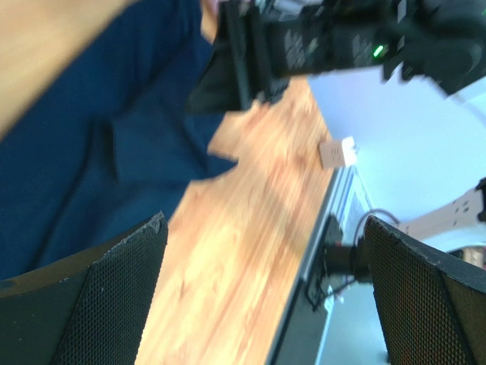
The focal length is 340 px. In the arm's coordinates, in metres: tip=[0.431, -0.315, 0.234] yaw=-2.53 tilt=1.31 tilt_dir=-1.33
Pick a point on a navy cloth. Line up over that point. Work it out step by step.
Navy cloth: at (93, 165)
Where the gripper would land: (47, 239)
Error right in the image ≈ 0.029 m
Error up in the image ≈ 0.070 m
Image right, in the arm's axes = (cos(yaw), sin(yaw)) = (cos(-2.53), sin(-2.53)) = (-0.819, -0.574)
Image up, in the arm's axes = (-sin(yaw), cos(yaw)) = (0.574, -0.819)
Move = error right × image right + error up × image up = 0.029 × (-0.819, -0.574) + 0.070 × (0.574, -0.819) = (0.016, -0.074) m
Target = tip + move = (0.431, -0.315) + (0.016, -0.074) = (0.447, -0.389) m
Distance to move = √(0.016² + (-0.074)²) = 0.076 m
Lined up already (within 0.02 m)? 0.076 ≥ 0.02, so no
